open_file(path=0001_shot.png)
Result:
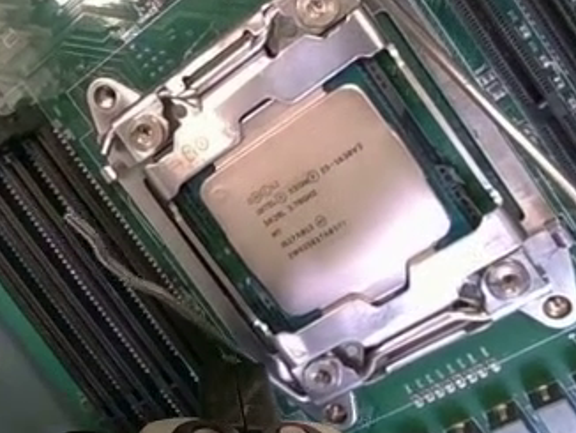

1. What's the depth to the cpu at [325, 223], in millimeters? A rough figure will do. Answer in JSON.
{"answer_mm": 155}
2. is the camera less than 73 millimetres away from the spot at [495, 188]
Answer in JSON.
{"answer": false}
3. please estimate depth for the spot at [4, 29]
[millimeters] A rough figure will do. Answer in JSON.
{"answer_mm": 158}
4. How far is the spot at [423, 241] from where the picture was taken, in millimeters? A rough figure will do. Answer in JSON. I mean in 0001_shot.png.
{"answer_mm": 154}
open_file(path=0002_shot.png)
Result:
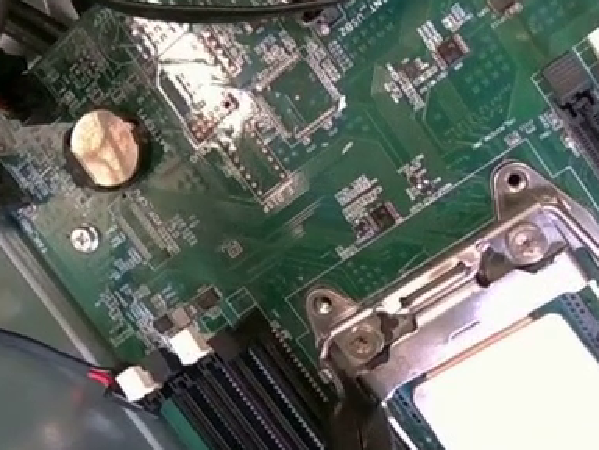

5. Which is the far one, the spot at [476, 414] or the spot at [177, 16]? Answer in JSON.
{"answer": "spot at [476, 414]"}
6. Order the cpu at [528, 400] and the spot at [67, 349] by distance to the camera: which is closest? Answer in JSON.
{"answer": "cpu at [528, 400]"}
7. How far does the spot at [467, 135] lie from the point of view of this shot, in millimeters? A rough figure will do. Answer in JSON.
{"answer_mm": 144}
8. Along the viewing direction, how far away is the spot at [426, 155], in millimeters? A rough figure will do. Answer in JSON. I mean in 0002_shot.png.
{"answer_mm": 147}
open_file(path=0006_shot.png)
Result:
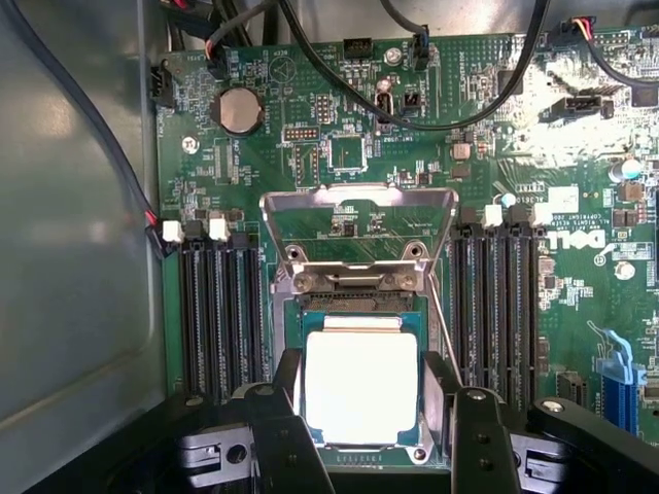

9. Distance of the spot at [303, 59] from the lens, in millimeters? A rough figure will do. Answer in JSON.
{"answer_mm": 187}
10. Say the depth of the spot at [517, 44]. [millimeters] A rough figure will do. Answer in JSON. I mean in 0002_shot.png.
{"answer_mm": 137}
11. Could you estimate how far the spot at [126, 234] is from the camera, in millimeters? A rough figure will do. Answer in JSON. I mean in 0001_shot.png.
{"answer_mm": 169}
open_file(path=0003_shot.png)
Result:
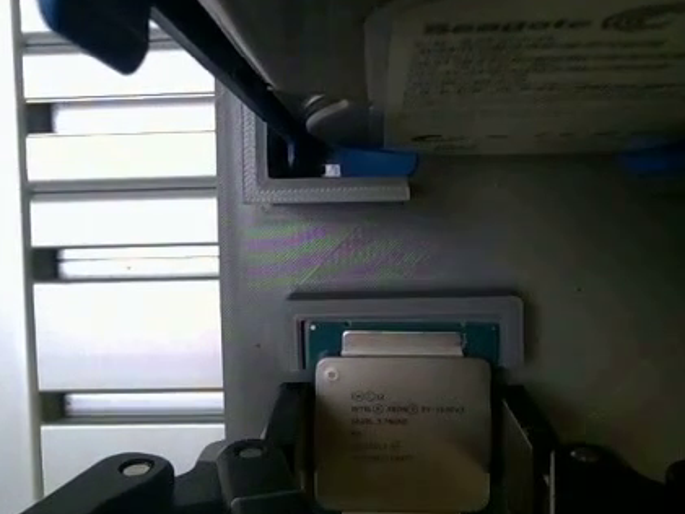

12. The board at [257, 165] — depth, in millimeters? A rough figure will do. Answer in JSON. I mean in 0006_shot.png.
{"answer_mm": 190}
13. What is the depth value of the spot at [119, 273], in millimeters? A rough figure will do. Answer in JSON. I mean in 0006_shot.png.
{"answer_mm": 164}
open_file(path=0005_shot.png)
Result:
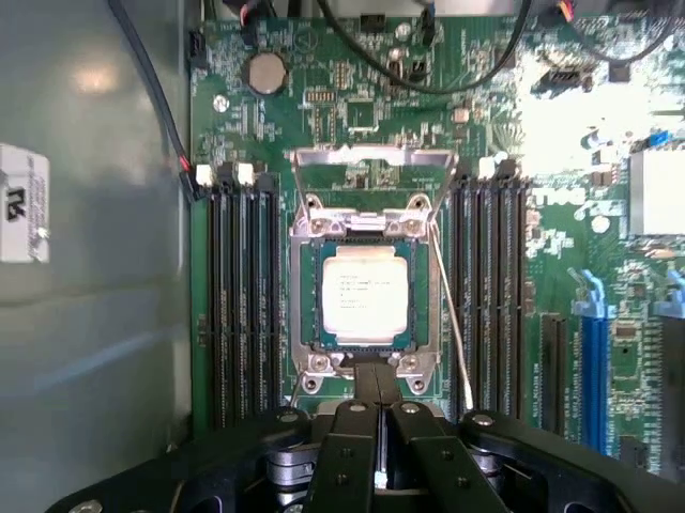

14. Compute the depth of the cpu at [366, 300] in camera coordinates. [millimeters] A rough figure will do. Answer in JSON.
{"answer_mm": 213}
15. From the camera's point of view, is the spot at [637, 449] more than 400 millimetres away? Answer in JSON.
{"answer": false}
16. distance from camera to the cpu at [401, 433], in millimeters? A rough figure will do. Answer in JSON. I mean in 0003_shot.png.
{"answer_mm": 145}
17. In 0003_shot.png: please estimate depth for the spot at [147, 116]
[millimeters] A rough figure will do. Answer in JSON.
{"answer_mm": 168}
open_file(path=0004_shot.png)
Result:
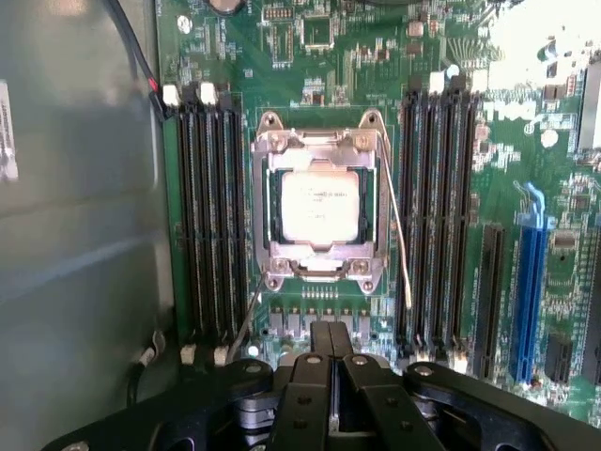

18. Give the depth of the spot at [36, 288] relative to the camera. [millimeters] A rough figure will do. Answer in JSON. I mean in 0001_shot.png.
{"answer_mm": 175}
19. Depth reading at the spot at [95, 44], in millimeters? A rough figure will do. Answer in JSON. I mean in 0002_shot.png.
{"answer_mm": 163}
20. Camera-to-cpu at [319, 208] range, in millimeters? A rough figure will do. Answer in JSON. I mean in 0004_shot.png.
{"answer_mm": 207}
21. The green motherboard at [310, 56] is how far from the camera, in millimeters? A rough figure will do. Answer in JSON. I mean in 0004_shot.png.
{"answer_mm": 201}
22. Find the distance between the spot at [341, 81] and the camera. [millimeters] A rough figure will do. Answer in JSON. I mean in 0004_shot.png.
{"answer_mm": 201}
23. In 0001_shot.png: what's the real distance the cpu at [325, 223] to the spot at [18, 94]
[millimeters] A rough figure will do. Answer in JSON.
{"answer_mm": 80}
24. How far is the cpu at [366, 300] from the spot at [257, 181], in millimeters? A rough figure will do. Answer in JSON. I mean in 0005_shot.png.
{"answer_mm": 80}
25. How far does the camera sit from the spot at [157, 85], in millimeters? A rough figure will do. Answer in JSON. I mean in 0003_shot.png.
{"answer_mm": 166}
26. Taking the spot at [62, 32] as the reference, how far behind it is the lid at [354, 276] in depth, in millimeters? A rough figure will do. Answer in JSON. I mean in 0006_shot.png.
{"answer_mm": 47}
